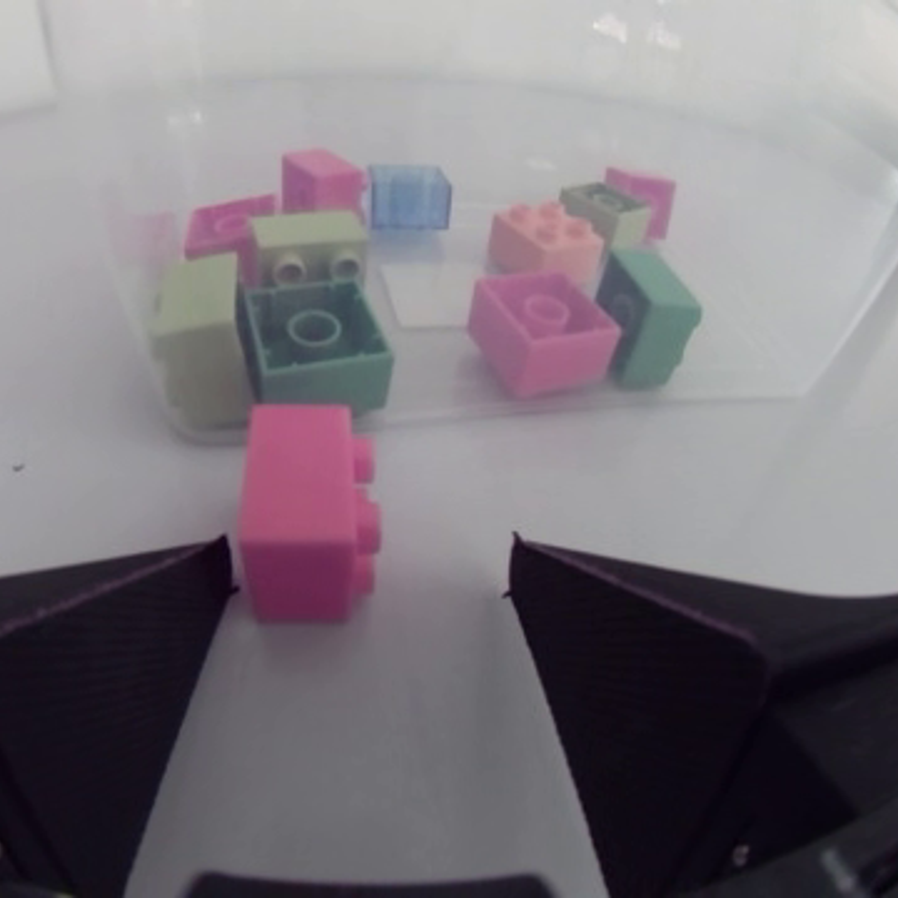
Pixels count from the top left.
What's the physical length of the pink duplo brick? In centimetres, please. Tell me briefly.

About 4.3 centimetres.

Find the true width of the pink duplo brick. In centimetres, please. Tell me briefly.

I'd put it at 2.3 centimetres.

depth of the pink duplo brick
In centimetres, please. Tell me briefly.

Around 9.1 centimetres.

